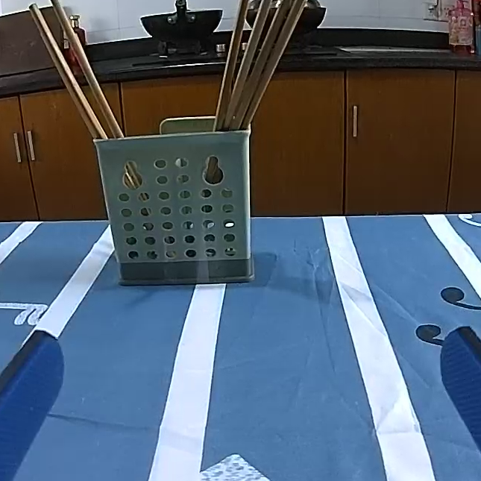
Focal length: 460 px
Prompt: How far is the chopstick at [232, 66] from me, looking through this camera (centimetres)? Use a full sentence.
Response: In camera coordinates, the chopstick at [232, 66] has a depth of 34.6 centimetres.

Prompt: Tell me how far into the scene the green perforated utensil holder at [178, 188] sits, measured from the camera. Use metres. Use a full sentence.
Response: Relative to the camera, the green perforated utensil holder at [178, 188] sits at a depth of 0.391 metres.

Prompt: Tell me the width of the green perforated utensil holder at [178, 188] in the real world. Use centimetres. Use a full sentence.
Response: The estimated width of the green perforated utensil holder at [178, 188] is 12.9 centimetres.

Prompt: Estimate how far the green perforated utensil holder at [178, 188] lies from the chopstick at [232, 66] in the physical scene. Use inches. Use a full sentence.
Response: Between the chopstick at [232, 66] and the green perforated utensil holder at [178, 188], the distance is 4.5 inches.

